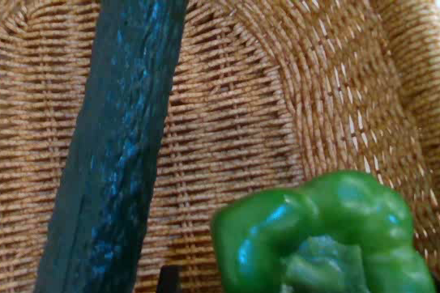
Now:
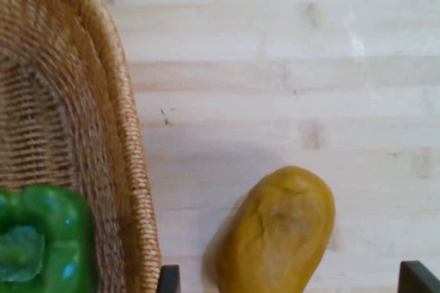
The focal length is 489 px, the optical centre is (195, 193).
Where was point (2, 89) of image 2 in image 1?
[194, 48]
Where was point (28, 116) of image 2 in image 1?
[231, 85]
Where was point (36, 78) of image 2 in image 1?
[238, 32]
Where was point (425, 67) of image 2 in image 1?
out of view
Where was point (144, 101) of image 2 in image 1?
hidden
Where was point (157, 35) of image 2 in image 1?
out of view
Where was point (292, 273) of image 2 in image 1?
out of view
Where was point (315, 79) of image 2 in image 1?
out of view
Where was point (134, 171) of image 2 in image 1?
out of view
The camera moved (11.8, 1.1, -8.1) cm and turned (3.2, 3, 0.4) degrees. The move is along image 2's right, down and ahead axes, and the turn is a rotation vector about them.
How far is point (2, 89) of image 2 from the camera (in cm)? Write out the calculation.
Same point in image 1: (194, 48)
Lens distortion: small
With the camera's turn undone = (194, 48) rotated by (-3.2, -3, -0.4) degrees = (168, 77)
Disparity in x = 168 - 2 = 166 px
Pixels from centre = 168 - 195 = -27 px
Depth = (focal length * move right - pixels from centre * move ahead) / disparity = (489 * 11.8 - (-27) * (-8.1)) / 166 = (5770.2 - 218.7) / 166 = 5551.5 / 166 = 33.4 cm
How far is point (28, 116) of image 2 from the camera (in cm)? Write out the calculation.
Same point in image 1: (231, 85)
Lens distortion: small
With the camera's turn undone = (231, 85) rotated by (-3.2, -3, -0.4) degrees = (204, 113)
Disparity in x = 204 - 28 = 176 px
Pixels from centre = 204 - 195 = 9 px
Depth = (focal length * move right - pixels from centre * move ahead) / disparity = (489 * 11.8 - 9 * (-8.1)) / 176 = (5770.2 - (-72.9)) / 176 = 5843.1 / 176 = 33.2 cm
